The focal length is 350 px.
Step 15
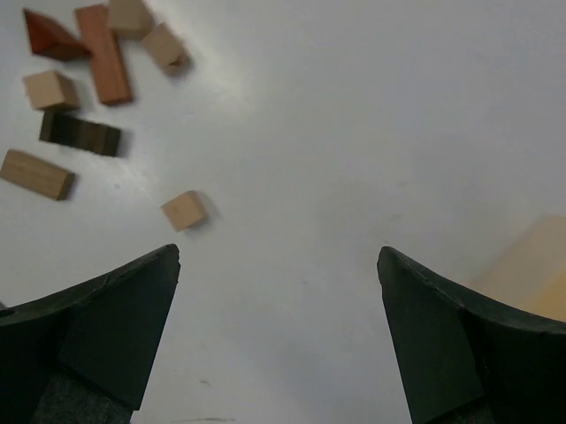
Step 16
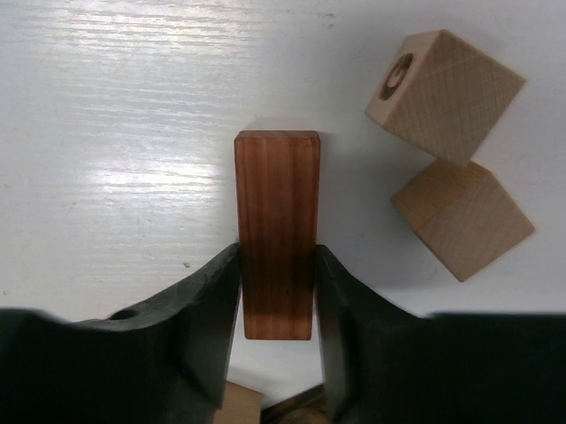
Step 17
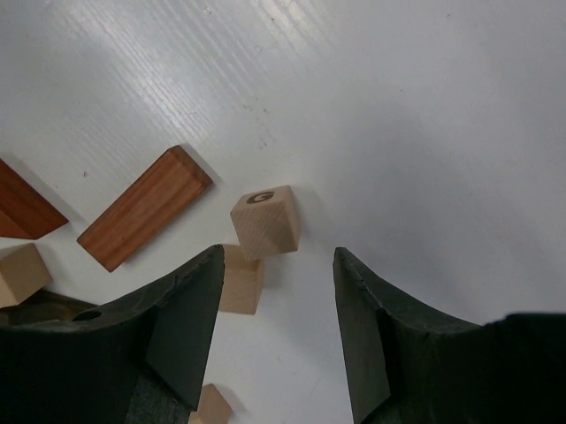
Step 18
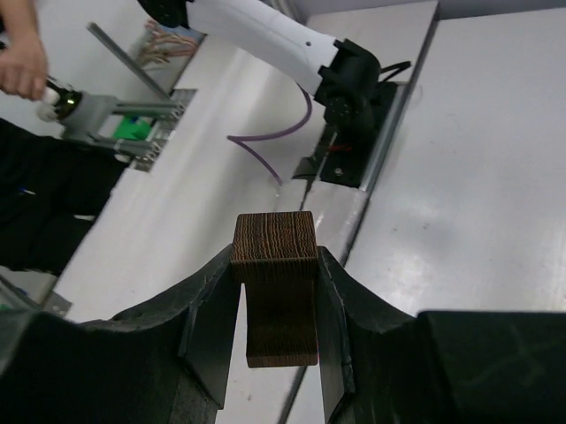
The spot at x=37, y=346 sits 0.036 meters from the camera.
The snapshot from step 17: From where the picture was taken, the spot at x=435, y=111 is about 0.183 meters away.
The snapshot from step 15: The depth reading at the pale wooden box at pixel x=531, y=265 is 0.394 meters.
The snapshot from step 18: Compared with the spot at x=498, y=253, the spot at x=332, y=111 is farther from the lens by 0.072 meters.
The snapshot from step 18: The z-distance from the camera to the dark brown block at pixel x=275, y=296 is 0.135 meters.
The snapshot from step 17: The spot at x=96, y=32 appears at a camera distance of 0.183 meters.
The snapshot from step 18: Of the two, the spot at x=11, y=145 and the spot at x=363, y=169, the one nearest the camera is the spot at x=363, y=169.
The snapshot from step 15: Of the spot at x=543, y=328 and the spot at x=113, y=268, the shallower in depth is the spot at x=543, y=328.
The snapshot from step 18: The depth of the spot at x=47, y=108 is 0.851 meters.
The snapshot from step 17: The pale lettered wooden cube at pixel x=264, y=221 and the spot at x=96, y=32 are 0.135 meters apart.
